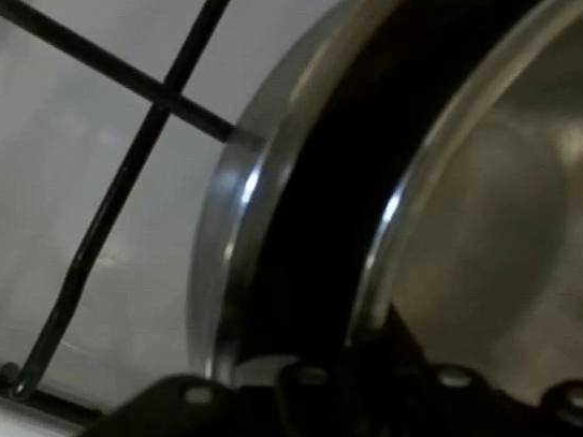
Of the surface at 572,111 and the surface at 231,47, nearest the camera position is the surface at 572,111.
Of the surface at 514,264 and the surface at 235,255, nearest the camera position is the surface at 235,255.
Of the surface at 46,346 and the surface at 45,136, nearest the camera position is the surface at 46,346.
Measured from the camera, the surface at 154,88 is 24.1 cm away.
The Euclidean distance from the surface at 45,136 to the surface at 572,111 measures 17.1 cm.
